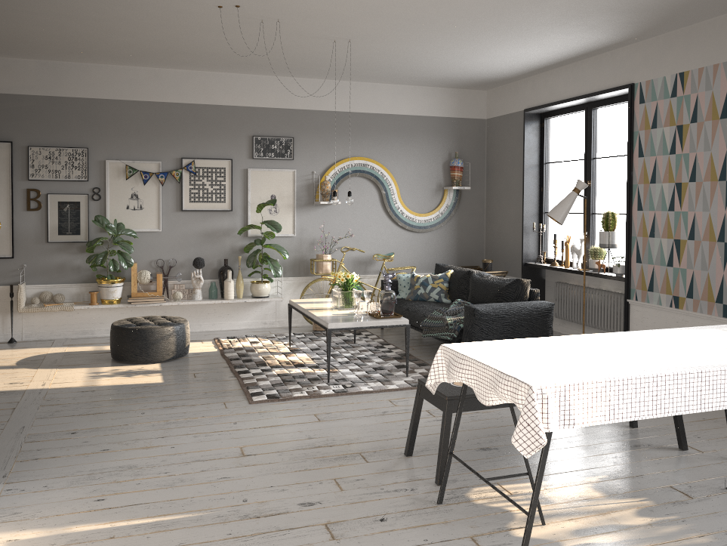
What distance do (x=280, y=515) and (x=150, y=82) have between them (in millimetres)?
5618

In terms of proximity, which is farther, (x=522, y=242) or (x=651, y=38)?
(x=522, y=242)

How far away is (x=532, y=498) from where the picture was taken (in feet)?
8.86

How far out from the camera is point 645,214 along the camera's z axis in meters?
6.11

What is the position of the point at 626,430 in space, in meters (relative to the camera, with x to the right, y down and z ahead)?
(1.73, 1.03, 4.49)

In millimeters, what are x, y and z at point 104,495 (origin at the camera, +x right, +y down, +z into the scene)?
(-1307, 1116, 3451)

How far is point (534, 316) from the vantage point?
608 cm

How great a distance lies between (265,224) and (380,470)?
432cm

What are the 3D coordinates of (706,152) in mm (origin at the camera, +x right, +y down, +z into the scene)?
(2810, -982, 5420)

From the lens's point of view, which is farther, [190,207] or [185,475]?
[190,207]

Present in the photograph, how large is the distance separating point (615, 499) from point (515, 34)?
4027mm

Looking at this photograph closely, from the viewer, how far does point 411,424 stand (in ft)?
13.1

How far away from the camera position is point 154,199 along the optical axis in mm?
7477

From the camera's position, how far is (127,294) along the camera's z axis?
7508 mm

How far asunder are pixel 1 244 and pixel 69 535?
493 centimetres

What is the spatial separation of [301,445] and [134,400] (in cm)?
162

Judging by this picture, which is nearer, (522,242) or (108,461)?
(108,461)

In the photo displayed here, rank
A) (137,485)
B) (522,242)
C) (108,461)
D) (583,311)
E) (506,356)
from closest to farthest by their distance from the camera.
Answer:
(506,356)
(137,485)
(108,461)
(583,311)
(522,242)

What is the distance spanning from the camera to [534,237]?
8.03 m

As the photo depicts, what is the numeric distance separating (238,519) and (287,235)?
16.6ft

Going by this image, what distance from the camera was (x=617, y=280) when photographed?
650 centimetres

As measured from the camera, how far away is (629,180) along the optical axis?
20.5 ft

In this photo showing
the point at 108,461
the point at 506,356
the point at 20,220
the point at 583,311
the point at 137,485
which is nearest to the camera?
the point at 506,356
